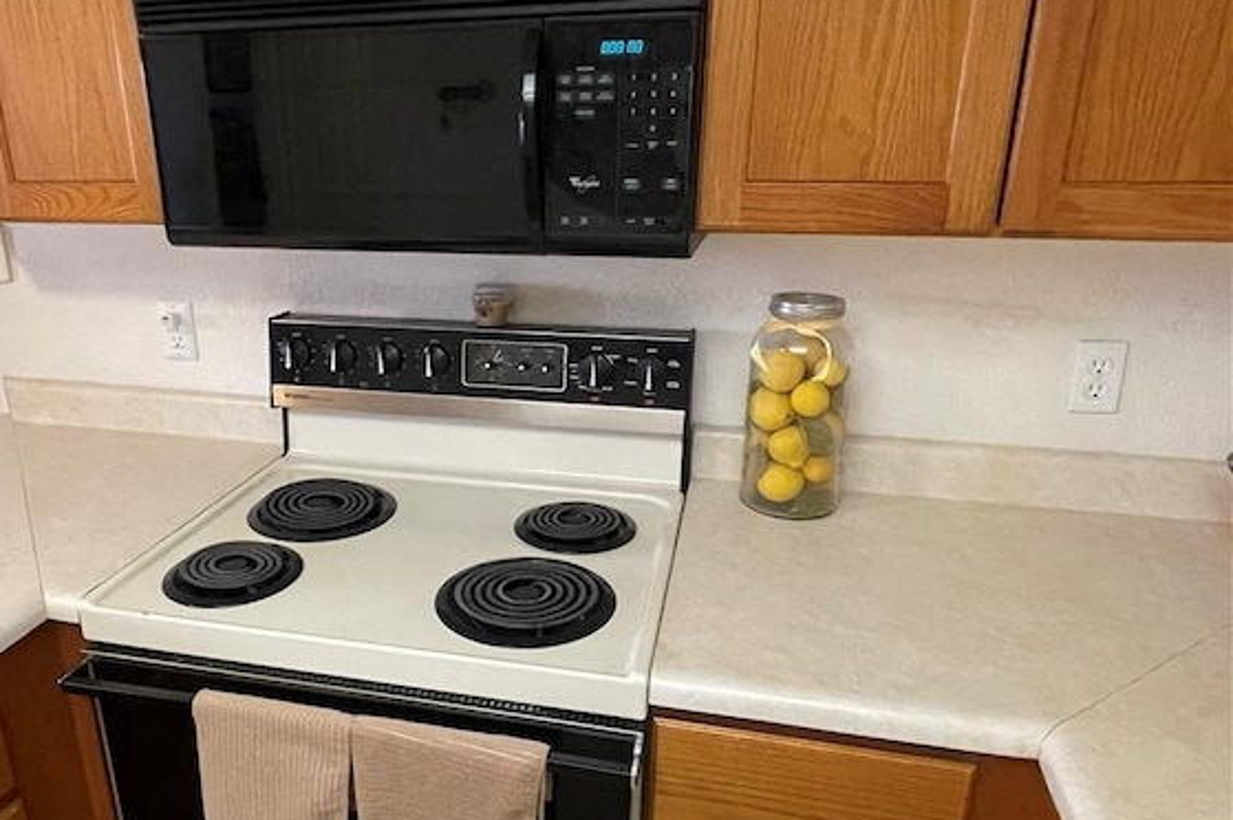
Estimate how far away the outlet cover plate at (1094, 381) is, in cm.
131.7
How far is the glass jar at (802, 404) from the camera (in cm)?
131.2
